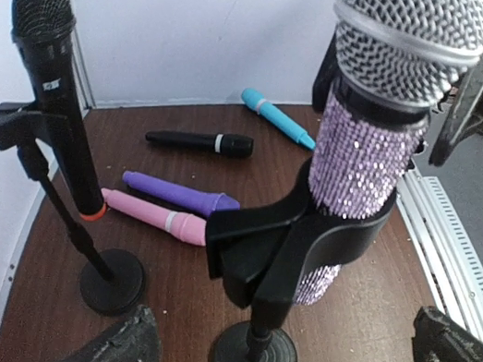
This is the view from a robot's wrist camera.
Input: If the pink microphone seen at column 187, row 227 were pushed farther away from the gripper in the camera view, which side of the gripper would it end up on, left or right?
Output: left
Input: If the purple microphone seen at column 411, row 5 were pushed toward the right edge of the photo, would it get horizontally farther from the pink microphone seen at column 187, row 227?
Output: yes
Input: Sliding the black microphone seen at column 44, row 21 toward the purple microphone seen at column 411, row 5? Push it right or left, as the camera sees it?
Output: right
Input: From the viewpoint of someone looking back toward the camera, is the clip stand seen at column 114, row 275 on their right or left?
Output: right
